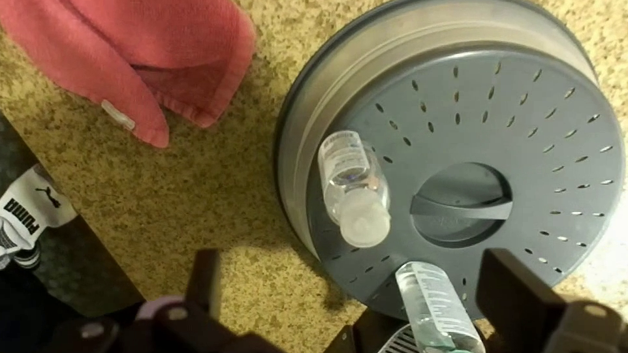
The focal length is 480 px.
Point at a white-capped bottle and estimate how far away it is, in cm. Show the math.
Location: (354, 184)
Edge pixels: (323, 194), (386, 184)
Apparent size = √((386 - 323)² + (194 - 184)²) = 64 px
Actual size ≈ 3.4 cm
Depth = focal length × actual size / apparent size = 480 × 3.4 / 64 = 25.5 cm
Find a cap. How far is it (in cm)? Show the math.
Location: (363, 212)
Edge pixels: (364, 188), (364, 247)
Apparent size = 247 - 188 = 59 px
Actual size ≈ 2.9 cm
Depth = focal length × actual size / apparent size = 480 × 2.9 / 59 = 23.6 cm
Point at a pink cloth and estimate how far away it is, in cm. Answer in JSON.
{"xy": [143, 47], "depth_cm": 33.1}
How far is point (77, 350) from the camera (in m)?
0.10
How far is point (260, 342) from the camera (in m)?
0.10
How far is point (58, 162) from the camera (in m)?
0.42
